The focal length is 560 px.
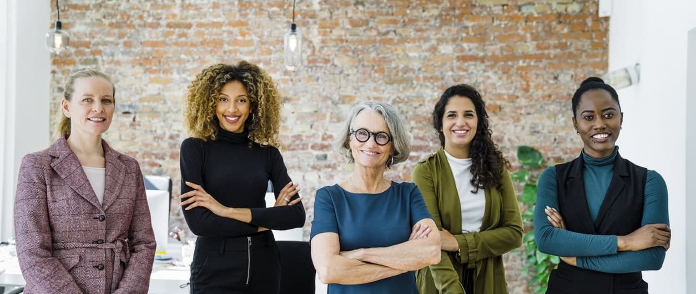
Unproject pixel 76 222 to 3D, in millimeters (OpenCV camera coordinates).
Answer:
(-1078, 300, 2236)

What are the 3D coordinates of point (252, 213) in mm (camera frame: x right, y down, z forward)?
(-416, 291, 2463)

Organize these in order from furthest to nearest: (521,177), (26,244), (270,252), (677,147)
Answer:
(521,177) → (677,147) → (270,252) → (26,244)

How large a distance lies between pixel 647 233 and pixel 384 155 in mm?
1088

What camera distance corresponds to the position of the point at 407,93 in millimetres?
5105

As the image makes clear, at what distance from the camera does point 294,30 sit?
455 cm

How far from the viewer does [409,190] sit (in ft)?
7.35

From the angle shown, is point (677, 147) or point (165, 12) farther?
point (165, 12)

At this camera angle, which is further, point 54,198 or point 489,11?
point 489,11

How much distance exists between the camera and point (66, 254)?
222 cm

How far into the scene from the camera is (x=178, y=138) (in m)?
5.33

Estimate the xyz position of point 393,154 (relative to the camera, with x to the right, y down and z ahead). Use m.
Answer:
(0.18, 0.03, 2.28)

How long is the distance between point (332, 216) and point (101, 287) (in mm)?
978

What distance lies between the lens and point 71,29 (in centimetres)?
539

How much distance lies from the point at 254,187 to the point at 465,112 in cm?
107

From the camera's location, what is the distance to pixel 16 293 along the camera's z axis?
2883 mm

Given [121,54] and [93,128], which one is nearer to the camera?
[93,128]

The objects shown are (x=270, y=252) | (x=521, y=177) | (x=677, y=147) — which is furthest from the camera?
(x=521, y=177)

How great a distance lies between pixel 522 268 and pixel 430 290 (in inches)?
110

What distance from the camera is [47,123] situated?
5.39 m

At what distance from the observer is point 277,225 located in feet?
8.25

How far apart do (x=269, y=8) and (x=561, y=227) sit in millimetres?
3649

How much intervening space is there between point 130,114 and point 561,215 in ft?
13.8
